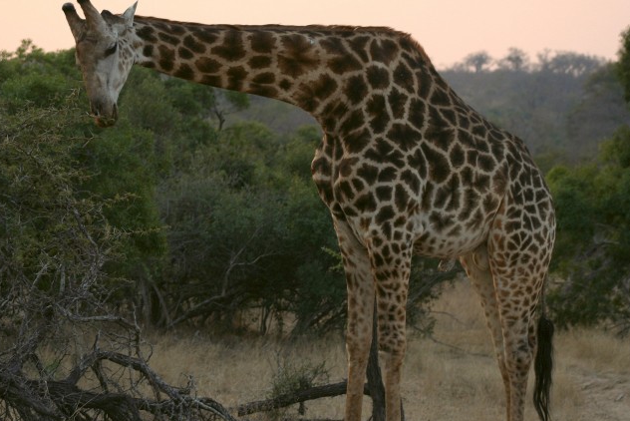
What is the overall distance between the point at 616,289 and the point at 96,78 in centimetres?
2365

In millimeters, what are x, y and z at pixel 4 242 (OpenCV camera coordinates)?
(-2150, 224, 14086)

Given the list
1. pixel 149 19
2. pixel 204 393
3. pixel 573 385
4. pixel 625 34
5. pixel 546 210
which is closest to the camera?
pixel 149 19

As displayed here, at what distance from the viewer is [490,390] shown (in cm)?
2390

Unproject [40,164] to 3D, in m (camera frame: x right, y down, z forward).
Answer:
(-1.87, -0.31, 13.83)

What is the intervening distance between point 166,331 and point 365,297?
1363 centimetres

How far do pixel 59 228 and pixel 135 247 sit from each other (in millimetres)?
8989

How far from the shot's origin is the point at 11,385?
508 inches

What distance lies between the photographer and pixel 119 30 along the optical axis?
1180 centimetres

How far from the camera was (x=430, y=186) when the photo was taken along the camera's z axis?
44.1ft

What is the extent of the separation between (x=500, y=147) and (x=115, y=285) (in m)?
10.5

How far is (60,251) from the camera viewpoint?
14.2 m

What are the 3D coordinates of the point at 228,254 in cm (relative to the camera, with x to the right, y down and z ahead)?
(-122, 63, 2872)

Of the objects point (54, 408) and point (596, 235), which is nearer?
point (54, 408)

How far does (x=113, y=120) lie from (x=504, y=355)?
4371 millimetres

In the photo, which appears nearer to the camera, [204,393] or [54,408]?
[54,408]

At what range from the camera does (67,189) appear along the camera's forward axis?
1381 centimetres

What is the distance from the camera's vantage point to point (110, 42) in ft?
37.9

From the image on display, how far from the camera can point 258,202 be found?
29792 millimetres

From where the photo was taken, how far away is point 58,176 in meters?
13.7

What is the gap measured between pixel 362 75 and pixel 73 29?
2.42 m

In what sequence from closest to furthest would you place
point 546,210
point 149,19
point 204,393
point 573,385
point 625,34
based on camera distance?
point 149,19 → point 546,210 → point 204,393 → point 573,385 → point 625,34

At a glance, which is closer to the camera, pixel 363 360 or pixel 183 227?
pixel 363 360
